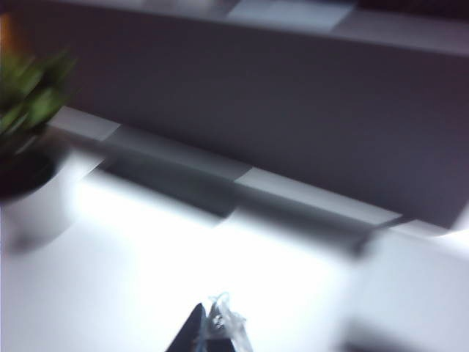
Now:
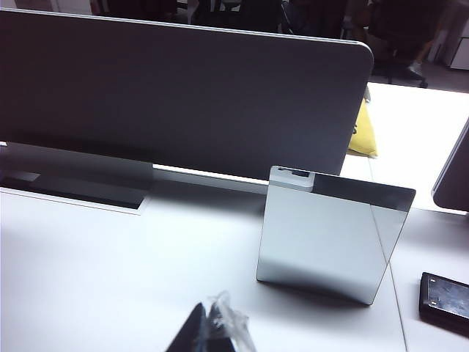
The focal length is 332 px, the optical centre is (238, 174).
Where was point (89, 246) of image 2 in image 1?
[171, 253]
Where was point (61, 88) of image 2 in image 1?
[166, 84]
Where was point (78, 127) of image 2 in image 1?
[178, 124]
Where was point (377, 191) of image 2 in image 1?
out of view
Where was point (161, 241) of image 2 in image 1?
[241, 264]
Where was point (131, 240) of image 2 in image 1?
[211, 255]
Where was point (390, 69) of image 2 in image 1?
out of view
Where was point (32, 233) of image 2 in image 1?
[122, 228]
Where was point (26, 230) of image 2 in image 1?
[118, 224]
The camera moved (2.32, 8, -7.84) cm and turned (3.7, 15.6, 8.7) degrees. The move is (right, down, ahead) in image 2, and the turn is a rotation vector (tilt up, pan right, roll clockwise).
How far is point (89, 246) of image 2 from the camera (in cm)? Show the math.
Match in image 1: (171, 253)
Lens distortion: small
With the camera's turn undone = (171, 253) rotated by (-3.7, -15.6, -8.7) degrees = (83, 303)
Parallax in y = 303 − 246 = 57 px
Pixels from centre = 303 − 174 = 129 px
Depth = (focal length × move down − pixels from centre × move ahead) ÷ parallax = (332 × 8 − 129 × (-7.84)) ÷ 57 = (2656 − (-1011.36)) ÷ 57 = 3667.36 ÷ 57 = 64.3 cm
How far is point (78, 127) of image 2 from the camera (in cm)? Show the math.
Match in image 1: (178, 124)
Lens distortion: small
With the camera's turn undone = (178, 124) rotated by (-3.7, -15.6, -8.7) degrees = (72, 160)
Parallax in y = 160 − 127 = 33 px
Pixels from centre = 160 − 174 = -14 px
Depth = (focal length × move down − pixels from centre × move ahead) ÷ parallax = (332 × 8 − (-14) × (-7.84)) ÷ 33 = (2656 − 109.76) ÷ 33 = 2546.24 ÷ 33 = 77.2 cm
